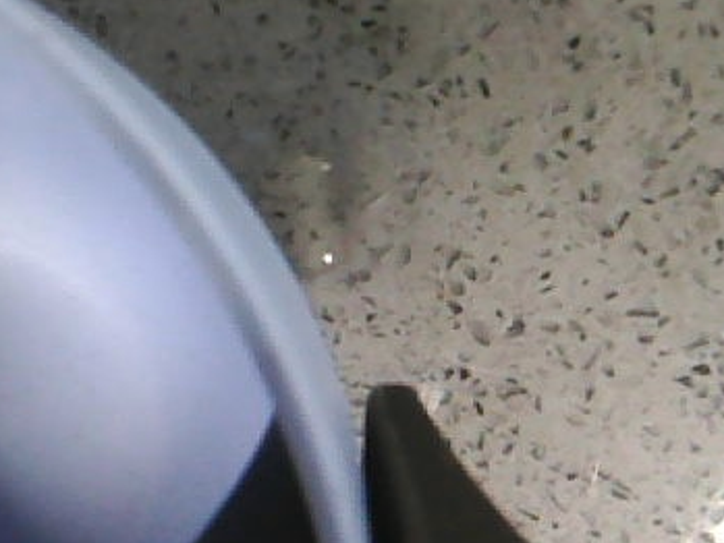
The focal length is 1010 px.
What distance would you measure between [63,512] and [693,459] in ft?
0.33

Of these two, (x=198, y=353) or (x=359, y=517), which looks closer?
(x=359, y=517)

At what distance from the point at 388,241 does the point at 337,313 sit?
1.5cm

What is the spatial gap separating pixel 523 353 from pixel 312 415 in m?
0.07

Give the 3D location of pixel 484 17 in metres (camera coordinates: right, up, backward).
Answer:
(0.019, 0.039, -0.152)

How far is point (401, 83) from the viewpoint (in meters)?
0.15

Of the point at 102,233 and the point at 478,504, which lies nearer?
the point at 478,504

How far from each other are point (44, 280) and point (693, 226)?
0.10 m

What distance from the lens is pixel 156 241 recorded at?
0.472ft

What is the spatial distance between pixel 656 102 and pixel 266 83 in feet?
0.20

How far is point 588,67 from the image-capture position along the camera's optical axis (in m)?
0.15

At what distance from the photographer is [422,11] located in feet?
0.50

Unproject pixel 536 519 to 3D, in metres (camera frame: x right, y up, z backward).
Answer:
(0.028, -0.039, -0.167)

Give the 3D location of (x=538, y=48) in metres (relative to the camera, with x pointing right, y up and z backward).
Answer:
(0.027, 0.034, -0.152)

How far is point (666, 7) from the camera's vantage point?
148mm

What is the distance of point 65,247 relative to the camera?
0.16m

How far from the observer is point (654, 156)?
153mm

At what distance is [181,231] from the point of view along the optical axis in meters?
0.12

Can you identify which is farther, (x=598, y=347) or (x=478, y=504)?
(x=598, y=347)

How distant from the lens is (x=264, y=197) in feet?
0.53

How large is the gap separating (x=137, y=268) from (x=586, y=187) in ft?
0.23
